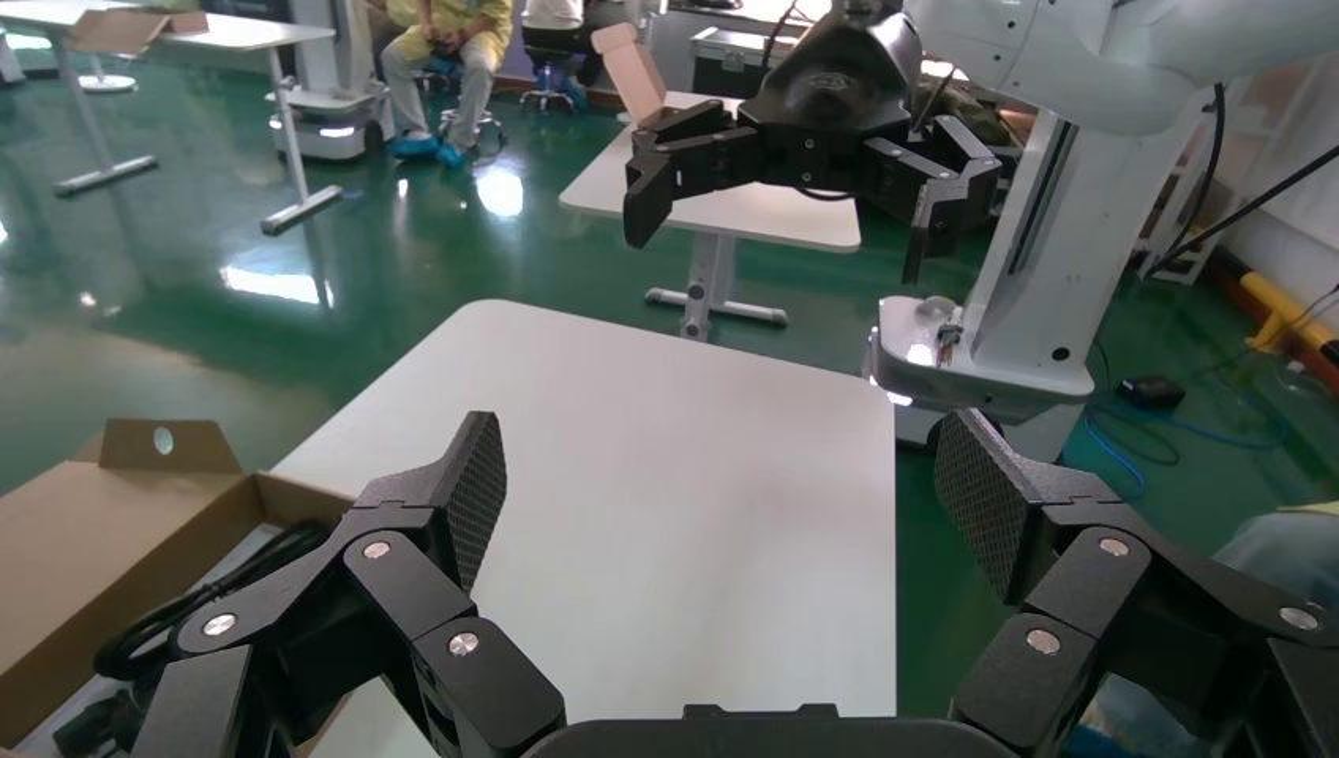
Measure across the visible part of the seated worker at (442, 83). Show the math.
Actual size ≈ 58.2 cm
Edges: (386, 83), (491, 83)
Apparent size = 491 - 386 = 105 px
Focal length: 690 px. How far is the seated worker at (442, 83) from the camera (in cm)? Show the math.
Distance = focal length * actual size / apparent size = 690 * 58.2 / 105 = 382.5 cm
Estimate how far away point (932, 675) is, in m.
1.508
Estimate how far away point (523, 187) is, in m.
3.655
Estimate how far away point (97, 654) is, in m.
0.464
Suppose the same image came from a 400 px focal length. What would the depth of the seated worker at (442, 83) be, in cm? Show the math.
Distance = focal length * actual size / apparent size = 400 * 58.2 / 105 = 221.7 cm
